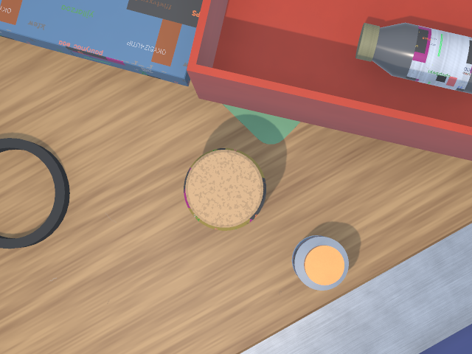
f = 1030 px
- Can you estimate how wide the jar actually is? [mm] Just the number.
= 59
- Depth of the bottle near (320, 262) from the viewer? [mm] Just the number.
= 782
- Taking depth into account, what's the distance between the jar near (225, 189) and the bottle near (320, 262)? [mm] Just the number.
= 99
